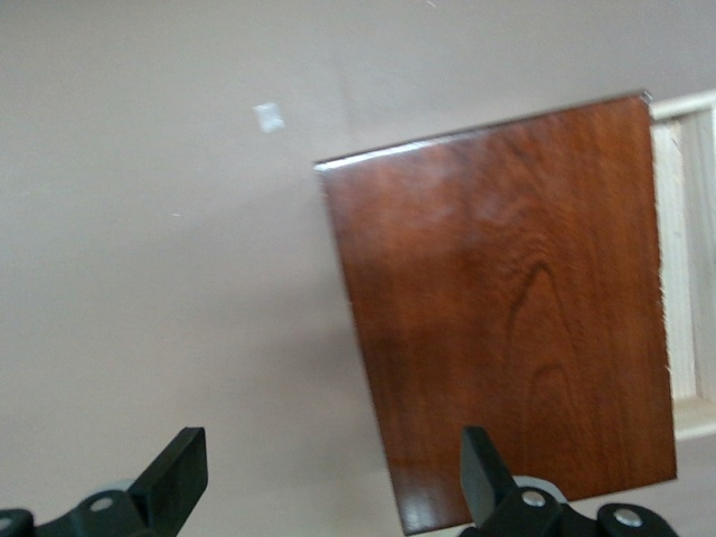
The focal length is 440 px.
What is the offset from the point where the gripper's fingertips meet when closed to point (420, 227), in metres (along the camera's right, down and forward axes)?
(0.056, -0.098, 0.173)

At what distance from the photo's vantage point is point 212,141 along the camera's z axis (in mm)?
519

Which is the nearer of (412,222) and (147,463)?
(412,222)

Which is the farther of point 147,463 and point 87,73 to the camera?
point 147,463

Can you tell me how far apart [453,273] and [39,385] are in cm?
57.5

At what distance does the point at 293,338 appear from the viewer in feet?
1.874

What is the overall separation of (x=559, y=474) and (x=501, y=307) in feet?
0.557

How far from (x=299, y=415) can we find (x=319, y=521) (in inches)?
6.81

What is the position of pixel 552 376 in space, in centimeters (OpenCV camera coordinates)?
(16.1, 8.7, 36.5)

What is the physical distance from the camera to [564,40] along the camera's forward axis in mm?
505

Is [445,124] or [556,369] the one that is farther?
[445,124]

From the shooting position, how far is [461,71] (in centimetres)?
50.9

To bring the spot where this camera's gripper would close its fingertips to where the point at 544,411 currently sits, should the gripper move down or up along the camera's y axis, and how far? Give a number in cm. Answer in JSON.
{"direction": "down", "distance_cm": 5.7}

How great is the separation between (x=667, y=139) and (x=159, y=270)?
1.906ft

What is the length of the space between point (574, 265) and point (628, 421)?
0.499 feet

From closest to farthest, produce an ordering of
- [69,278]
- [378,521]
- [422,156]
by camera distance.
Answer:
[422,156] → [69,278] → [378,521]

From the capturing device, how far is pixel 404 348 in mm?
357

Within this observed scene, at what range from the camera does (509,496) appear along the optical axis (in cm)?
10.8

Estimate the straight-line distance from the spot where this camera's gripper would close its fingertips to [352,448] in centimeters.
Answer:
47.8

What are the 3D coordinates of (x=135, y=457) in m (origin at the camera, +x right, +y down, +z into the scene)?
(-0.315, 0.257, 0.601)

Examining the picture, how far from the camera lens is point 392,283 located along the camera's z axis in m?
0.345

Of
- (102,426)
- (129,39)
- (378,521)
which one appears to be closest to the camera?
(129,39)

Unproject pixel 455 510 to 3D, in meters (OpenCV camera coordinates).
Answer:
(0.086, 0.215, 0.390)

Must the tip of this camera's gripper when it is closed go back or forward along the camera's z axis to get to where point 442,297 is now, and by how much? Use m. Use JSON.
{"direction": "forward", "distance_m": 0.185}

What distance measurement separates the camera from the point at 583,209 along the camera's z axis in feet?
1.106

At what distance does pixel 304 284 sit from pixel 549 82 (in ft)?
1.268

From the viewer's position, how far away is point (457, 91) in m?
0.514
